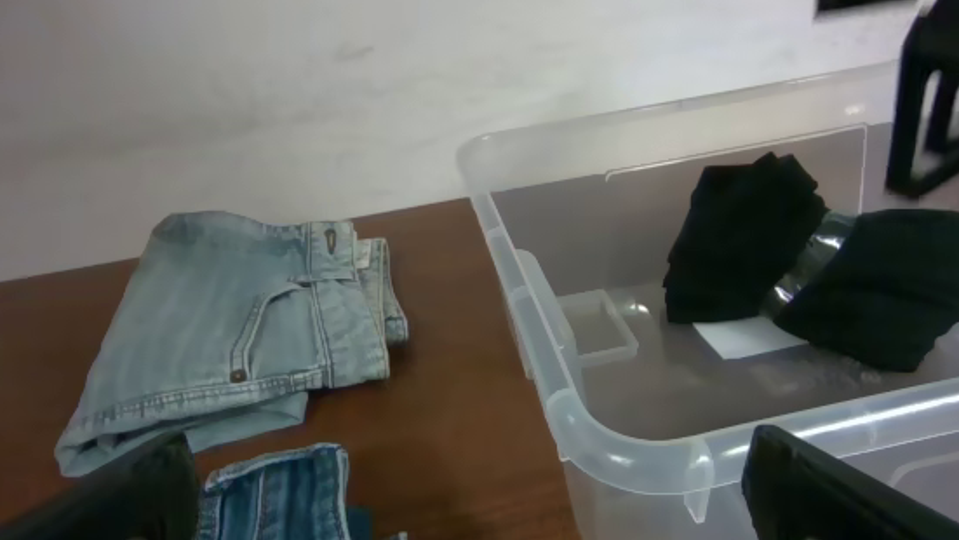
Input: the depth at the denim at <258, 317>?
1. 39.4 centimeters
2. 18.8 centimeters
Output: 1
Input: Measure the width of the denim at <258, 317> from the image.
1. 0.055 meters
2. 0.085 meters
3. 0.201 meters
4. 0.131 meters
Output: 3
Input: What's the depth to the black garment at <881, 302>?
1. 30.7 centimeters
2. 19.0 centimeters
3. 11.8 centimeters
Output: 1
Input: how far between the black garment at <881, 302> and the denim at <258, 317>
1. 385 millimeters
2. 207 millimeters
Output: 1
